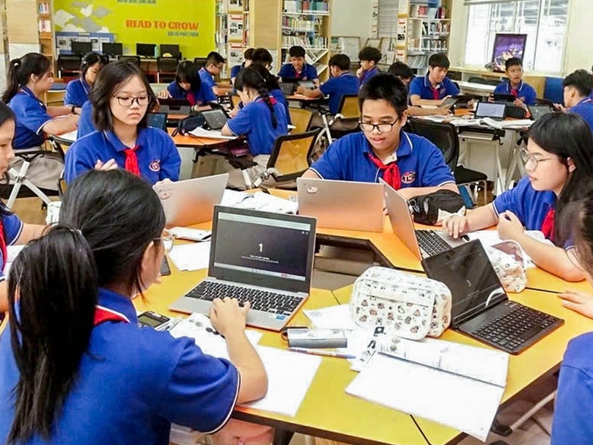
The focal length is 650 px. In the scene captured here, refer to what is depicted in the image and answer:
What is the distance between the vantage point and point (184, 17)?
12.9 metres

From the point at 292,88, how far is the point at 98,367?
7.78 m

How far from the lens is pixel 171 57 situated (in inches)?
486

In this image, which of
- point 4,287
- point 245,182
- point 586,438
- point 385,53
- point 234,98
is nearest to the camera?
point 586,438

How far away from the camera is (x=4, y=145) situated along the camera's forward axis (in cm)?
198

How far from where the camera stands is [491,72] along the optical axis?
10.0 meters

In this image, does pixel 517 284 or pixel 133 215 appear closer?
pixel 133 215

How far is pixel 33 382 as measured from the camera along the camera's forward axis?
114cm

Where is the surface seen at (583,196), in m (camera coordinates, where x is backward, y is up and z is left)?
(-1.29, 0.05, -0.58)

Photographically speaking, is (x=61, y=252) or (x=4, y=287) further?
(x=4, y=287)

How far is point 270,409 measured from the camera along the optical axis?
1.36m

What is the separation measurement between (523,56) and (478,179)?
5716mm

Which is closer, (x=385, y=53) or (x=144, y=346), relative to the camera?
(x=144, y=346)

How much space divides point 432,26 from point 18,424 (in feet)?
35.7

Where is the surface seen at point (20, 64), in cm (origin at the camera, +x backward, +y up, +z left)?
(-481, 114, 199)

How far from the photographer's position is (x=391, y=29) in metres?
11.6

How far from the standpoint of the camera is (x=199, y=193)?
8.59 ft

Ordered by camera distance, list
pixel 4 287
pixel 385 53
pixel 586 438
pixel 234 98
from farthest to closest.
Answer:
pixel 385 53 > pixel 234 98 > pixel 4 287 > pixel 586 438

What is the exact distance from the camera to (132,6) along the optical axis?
41.3 ft

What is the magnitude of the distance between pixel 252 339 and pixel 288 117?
3926 millimetres

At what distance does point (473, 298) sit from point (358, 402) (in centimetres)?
59

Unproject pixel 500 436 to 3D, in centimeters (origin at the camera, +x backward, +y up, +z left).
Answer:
(-156, -52, -50)

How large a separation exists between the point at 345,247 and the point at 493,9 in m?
9.16
